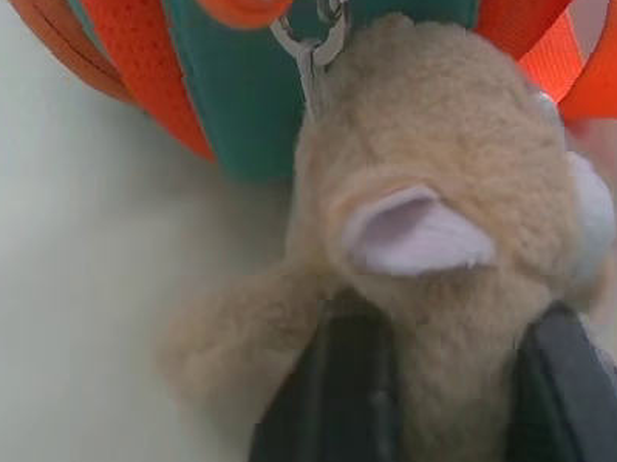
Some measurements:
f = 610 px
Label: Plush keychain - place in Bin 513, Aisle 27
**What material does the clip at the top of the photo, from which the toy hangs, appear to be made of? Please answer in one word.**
Metal

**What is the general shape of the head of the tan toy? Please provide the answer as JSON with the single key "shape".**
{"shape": "round"}

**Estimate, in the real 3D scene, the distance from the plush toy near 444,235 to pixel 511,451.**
~2.8 centimetres

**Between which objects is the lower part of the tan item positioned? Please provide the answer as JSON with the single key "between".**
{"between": "the two dark gripper fingers"}

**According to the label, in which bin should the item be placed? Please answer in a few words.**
Bin 513

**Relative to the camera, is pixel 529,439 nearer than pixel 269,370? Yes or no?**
yes

